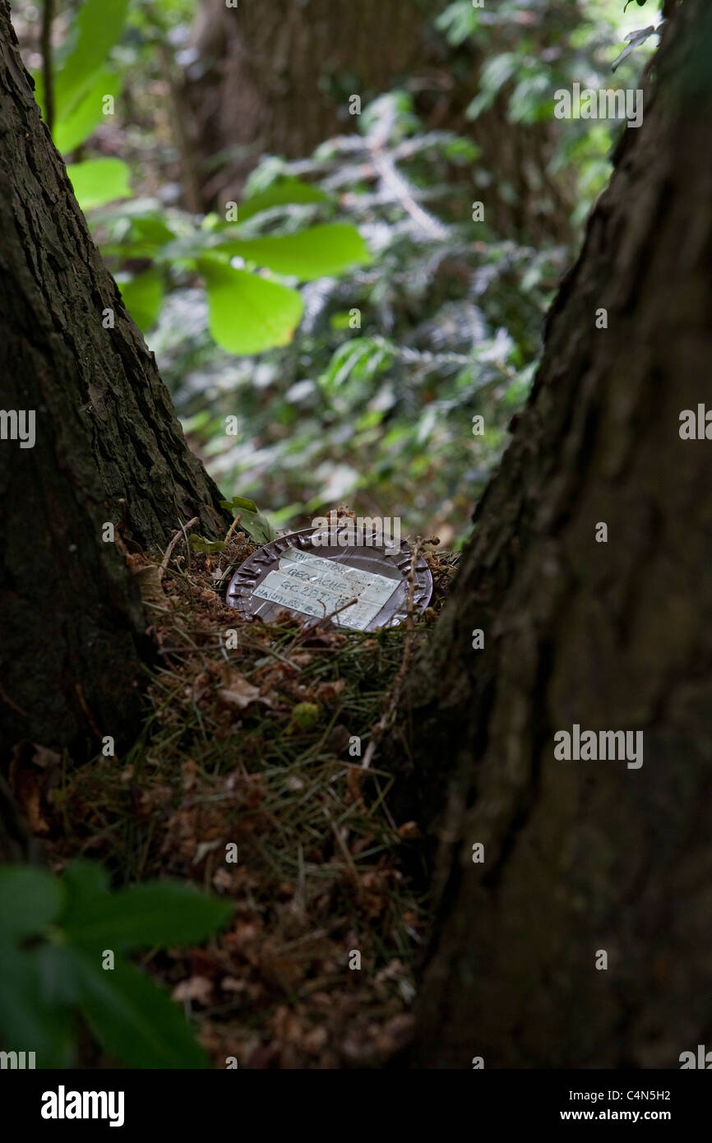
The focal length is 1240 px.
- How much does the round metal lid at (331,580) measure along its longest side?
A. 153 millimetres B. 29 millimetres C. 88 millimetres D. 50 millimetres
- A
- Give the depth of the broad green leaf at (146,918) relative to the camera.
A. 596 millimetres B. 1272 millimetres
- A
